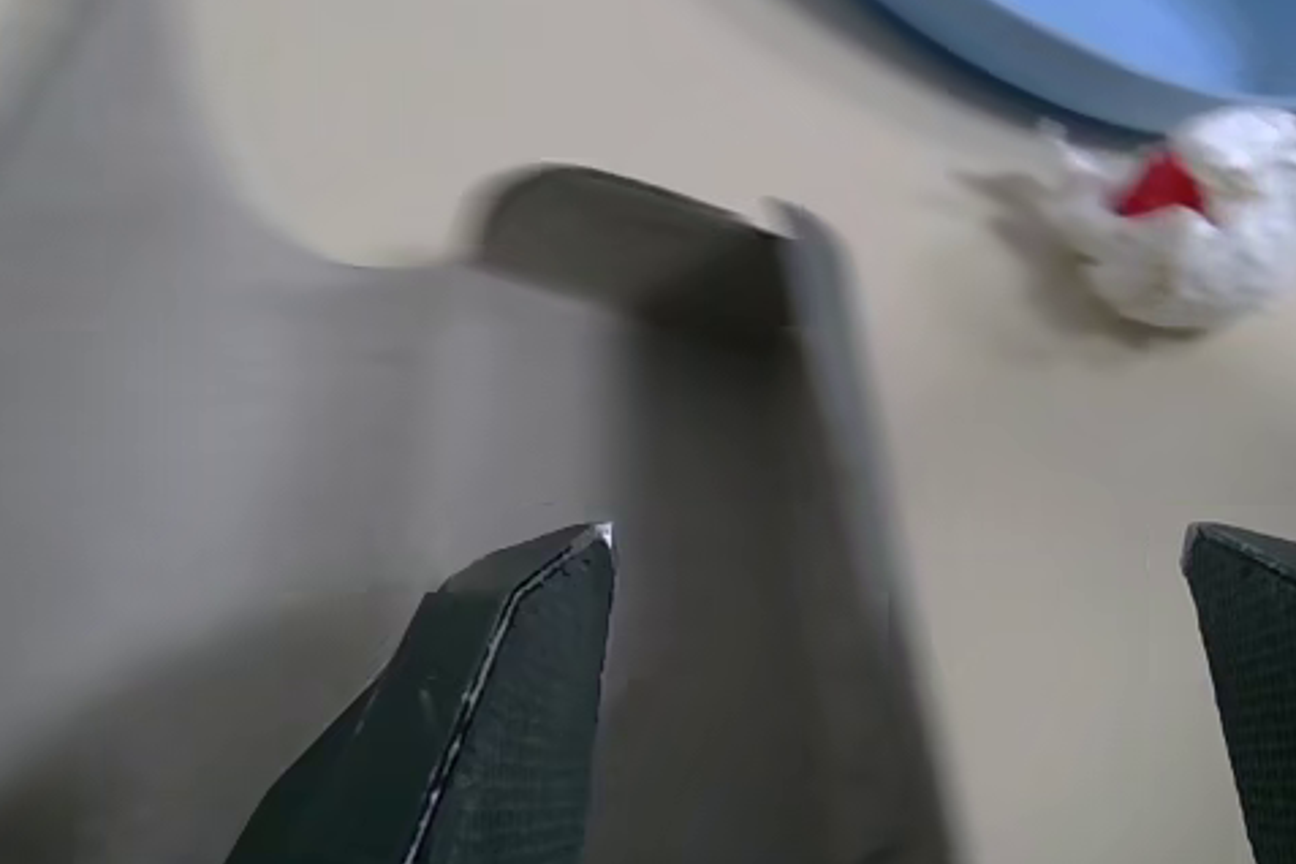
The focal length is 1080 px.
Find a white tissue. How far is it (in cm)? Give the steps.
Pixel: (1172, 270)
Opposite edges: (1202, 118), (1202, 327)
Span in the image = 327 - 118 = 209 px
Physical span ≈ 4.4 cm
Depth = focal length · physical span / span in the image = 1080 · 4.4 / 209 = 22.7 cm
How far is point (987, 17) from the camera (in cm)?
25.7
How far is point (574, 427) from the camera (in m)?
0.156
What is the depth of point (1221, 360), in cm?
24.1
